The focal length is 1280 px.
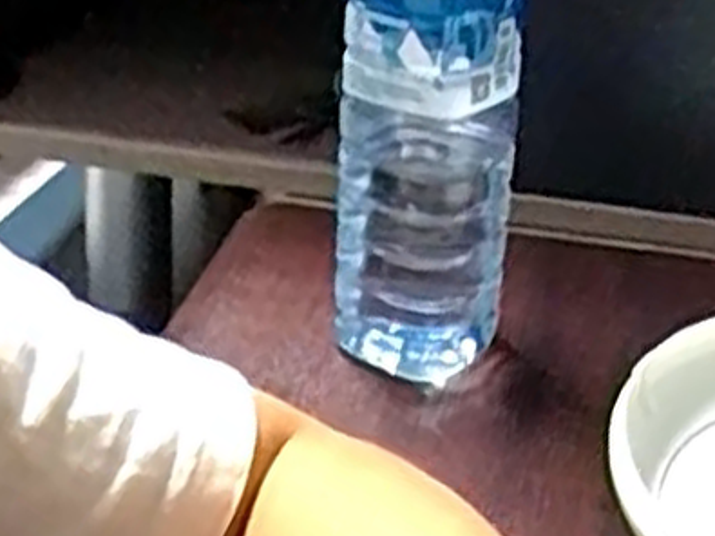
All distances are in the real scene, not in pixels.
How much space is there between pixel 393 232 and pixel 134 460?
0.233m

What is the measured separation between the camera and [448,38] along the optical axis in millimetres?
455

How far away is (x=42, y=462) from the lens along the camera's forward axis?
28.5 centimetres

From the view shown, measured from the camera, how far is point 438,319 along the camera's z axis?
1.739ft

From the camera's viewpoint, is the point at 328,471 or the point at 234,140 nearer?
the point at 328,471

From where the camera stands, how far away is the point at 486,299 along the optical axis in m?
0.531

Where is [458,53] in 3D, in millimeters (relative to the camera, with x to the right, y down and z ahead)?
(36, -76, 457)

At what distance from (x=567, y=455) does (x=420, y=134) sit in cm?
13.4

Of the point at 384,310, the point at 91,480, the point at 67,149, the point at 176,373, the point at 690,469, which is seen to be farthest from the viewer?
the point at 67,149

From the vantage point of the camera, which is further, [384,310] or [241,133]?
[241,133]

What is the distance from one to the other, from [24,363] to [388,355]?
25.1 centimetres

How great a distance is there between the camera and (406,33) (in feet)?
1.479

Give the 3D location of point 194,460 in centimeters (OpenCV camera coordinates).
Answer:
(-3.9, 4.6, 30.5)

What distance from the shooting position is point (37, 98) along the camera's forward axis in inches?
27.95

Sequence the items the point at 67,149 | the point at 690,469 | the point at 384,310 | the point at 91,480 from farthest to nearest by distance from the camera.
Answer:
the point at 67,149 → the point at 384,310 → the point at 690,469 → the point at 91,480

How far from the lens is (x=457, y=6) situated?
446 millimetres

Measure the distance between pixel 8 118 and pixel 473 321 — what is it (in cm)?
30.9

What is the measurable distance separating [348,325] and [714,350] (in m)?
0.146

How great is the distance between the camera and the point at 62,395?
29.0 cm

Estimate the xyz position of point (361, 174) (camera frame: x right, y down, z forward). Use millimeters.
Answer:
(1, -37, 506)

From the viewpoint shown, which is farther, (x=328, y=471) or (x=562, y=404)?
(x=562, y=404)

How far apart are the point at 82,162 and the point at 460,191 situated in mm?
275

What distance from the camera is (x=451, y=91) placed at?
18.25 inches
